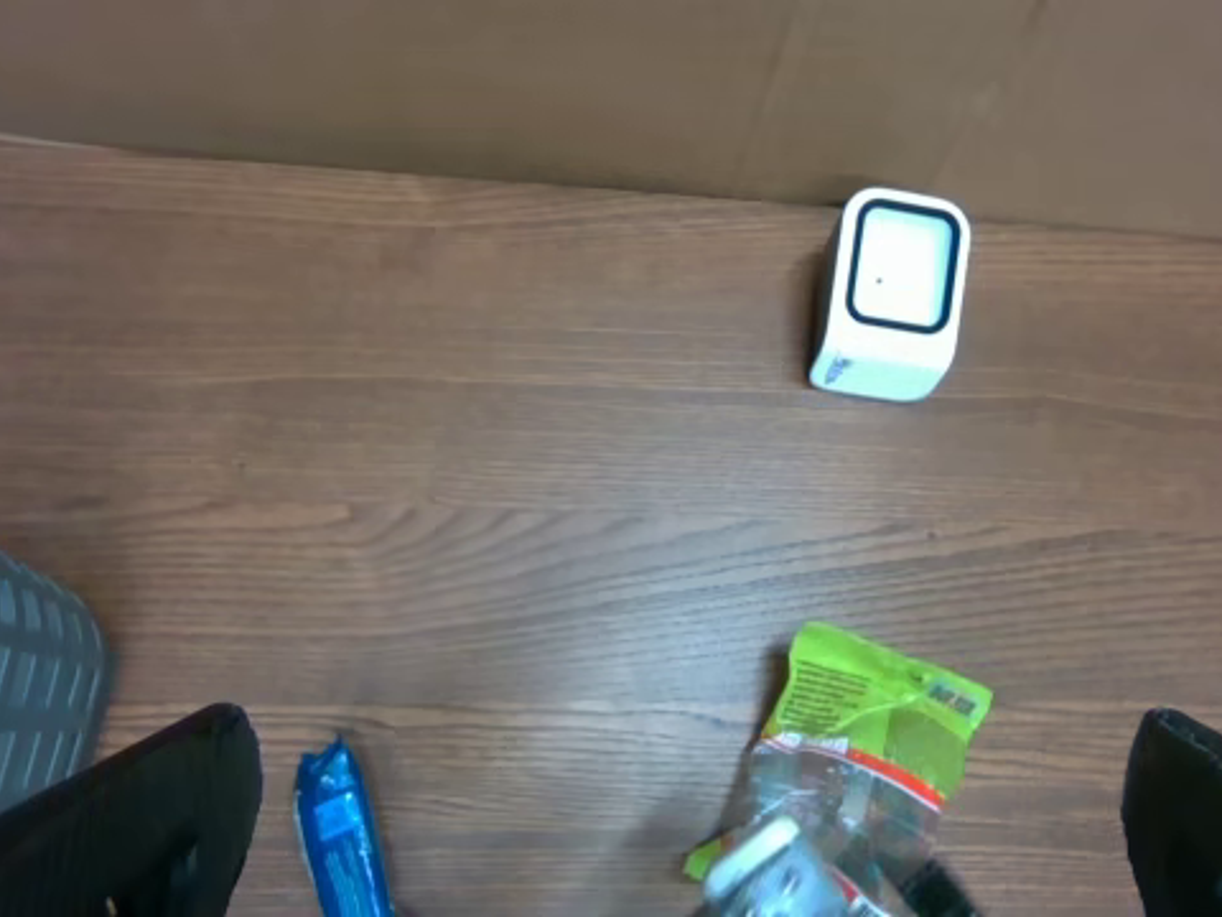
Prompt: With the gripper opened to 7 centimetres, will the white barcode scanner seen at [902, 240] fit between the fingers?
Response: No.

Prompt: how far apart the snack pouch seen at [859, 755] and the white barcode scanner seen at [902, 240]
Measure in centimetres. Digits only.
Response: 33.2

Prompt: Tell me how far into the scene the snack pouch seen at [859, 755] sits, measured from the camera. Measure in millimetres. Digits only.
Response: 502

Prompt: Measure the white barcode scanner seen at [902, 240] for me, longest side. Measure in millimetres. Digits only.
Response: 140

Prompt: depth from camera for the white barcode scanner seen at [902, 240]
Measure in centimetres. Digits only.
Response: 55.1

